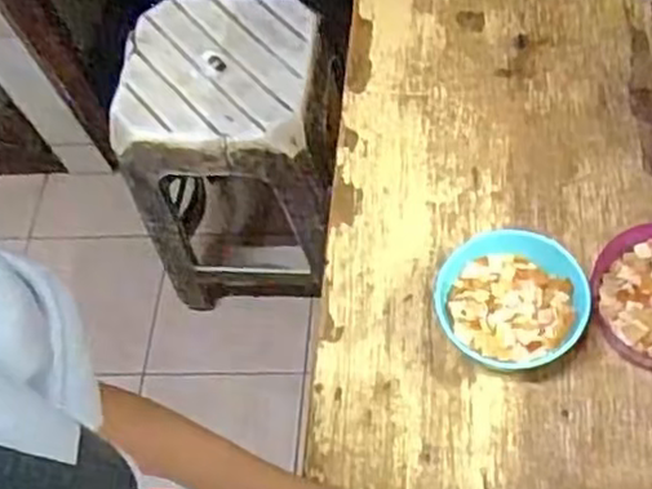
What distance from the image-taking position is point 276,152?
1142 millimetres

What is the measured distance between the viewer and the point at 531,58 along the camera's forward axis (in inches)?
30.24

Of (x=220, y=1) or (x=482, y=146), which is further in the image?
(x=220, y=1)

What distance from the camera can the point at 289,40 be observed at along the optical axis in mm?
1233

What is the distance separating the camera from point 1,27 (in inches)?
55.39

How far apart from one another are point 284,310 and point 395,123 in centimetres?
97.8

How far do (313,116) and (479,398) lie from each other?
0.692 meters

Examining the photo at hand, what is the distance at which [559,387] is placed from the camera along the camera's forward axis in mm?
592

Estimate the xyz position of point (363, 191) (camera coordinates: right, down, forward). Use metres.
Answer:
(0.034, -0.047, 0.711)

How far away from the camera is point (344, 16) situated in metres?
1.320

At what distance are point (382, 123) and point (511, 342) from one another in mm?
262

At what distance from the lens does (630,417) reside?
57.3cm

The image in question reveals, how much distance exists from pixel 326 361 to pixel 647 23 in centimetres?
46.7

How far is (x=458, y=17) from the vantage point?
31.90 inches

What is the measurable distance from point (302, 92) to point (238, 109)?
102 millimetres

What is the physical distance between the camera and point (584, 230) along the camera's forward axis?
0.670 metres

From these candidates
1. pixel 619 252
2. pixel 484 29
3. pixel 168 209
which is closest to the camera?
pixel 619 252

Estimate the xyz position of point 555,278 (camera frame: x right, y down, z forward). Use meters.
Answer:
(0.179, 0.026, 0.603)

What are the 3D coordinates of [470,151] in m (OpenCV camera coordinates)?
(0.132, -0.084, 0.716)

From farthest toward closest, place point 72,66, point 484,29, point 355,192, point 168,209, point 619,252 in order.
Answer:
point 72,66
point 168,209
point 484,29
point 355,192
point 619,252

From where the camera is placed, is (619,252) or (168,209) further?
(168,209)

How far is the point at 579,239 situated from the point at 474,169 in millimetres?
112

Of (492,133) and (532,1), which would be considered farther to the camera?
(532,1)
